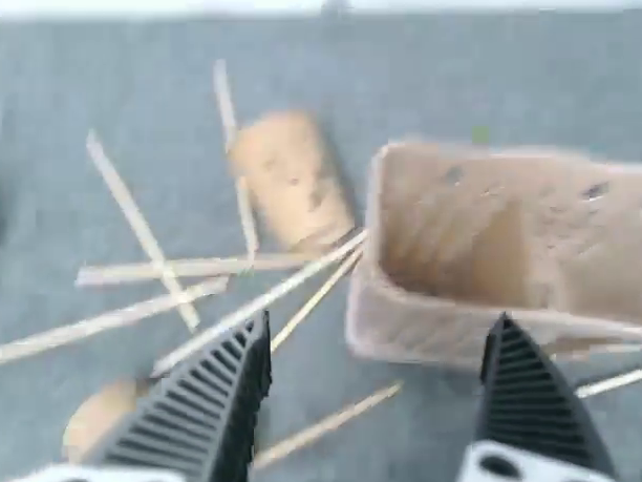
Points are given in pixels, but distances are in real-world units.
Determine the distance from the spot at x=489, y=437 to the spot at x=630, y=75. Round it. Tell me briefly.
Estimated: 46 cm.
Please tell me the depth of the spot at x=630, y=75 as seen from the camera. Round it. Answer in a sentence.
The camera is 42 cm from the spot at x=630, y=75.
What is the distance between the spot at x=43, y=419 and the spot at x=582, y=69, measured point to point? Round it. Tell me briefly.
About 51 cm.
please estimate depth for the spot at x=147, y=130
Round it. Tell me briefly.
Roughly 41 cm from the viewpoint.
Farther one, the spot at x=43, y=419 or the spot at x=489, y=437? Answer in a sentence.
My answer is the spot at x=43, y=419.
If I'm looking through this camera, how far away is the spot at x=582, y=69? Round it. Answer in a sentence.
It's 43 cm away.
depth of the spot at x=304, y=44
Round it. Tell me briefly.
Somewhere near 44 cm.
